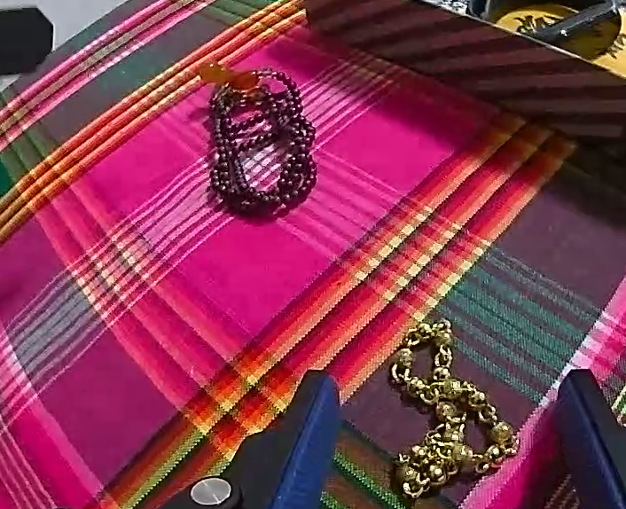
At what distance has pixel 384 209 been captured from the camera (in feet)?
0.527

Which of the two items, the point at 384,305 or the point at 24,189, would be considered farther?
the point at 24,189

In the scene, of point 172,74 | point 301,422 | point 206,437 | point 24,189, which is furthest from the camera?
point 172,74

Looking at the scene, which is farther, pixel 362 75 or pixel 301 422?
pixel 362 75

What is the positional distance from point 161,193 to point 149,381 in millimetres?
70

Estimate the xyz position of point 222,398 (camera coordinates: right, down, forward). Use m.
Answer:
(-0.024, 0.036, 0.136)

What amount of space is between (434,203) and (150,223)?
0.306 feet

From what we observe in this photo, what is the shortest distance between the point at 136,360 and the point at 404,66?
14.3cm

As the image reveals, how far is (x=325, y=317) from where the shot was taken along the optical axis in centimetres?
14.3

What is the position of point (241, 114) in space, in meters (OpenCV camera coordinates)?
(-0.028, -0.052, 0.200)

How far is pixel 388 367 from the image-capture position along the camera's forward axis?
0.131 metres

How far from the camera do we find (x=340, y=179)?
0.172 meters

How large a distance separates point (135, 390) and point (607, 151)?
160mm

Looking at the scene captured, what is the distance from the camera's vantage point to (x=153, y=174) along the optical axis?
0.193 metres

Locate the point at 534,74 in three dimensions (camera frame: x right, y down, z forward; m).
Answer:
(0.067, -0.057, 0.153)

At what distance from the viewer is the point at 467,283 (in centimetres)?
14.0

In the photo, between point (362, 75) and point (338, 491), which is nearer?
point (338, 491)

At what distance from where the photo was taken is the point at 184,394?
0.139 metres

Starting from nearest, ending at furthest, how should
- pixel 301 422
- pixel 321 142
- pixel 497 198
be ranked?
1. pixel 301 422
2. pixel 497 198
3. pixel 321 142

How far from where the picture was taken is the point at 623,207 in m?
0.143

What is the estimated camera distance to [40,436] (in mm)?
139

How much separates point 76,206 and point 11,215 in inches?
1.40
